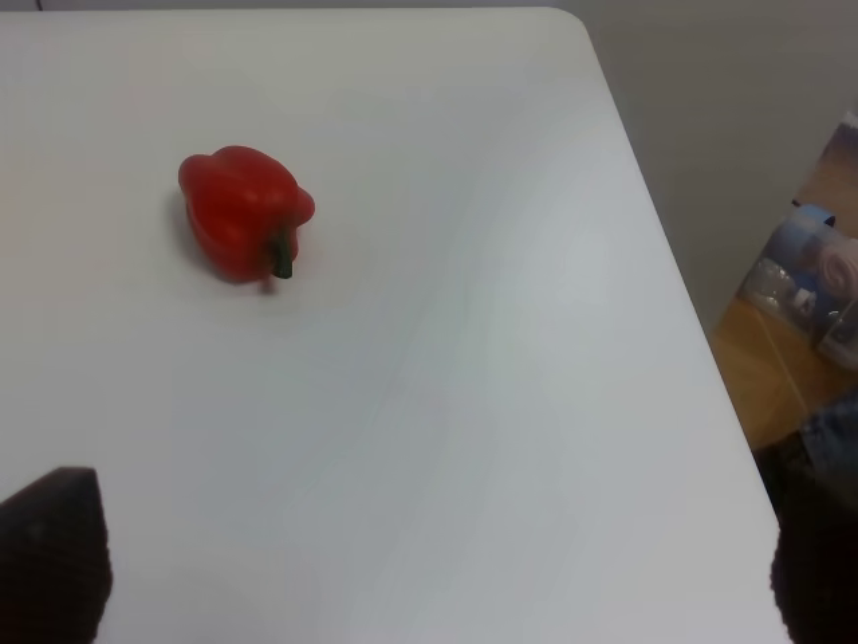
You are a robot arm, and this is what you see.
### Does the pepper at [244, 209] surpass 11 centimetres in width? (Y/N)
N

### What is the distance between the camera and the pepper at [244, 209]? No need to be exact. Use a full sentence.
The distance between the lens and the pepper at [244, 209] is 40 centimetres.

